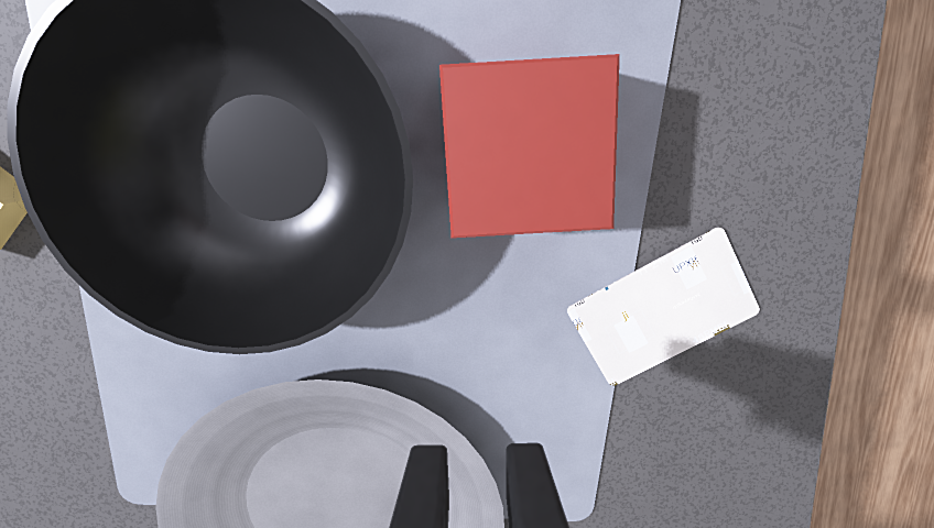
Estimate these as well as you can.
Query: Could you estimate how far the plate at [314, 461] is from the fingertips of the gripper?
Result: From the end effector fingertips to the plate at [314, 461] it is 18.6 cm.
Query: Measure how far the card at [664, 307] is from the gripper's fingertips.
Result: The card at [664, 307] lies roughly 16.6 cm from the fingertips.
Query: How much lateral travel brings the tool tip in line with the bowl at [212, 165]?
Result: Laterally, the bowl at [212, 165] lies away from the gripper tips by 12.0 cm to the left.
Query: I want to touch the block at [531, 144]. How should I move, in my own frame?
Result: My fingers reach the block at [531, 144] once I move 2.0 cm to the right, 7.8 cm up and 7.3 cm forward.
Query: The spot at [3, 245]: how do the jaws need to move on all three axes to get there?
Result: For the tool tip to get to the spot at [3, 245], move it 23.1 cm to the left, 2.4 cm up and 13.2 cm forward.
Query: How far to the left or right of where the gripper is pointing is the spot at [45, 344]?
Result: Compared with the fingertips, the spot at [45, 344] sits off to the side by 22.5 cm to the left.
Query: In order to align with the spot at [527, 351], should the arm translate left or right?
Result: The side of the gripper that the spot at [527, 351] is on is the right.
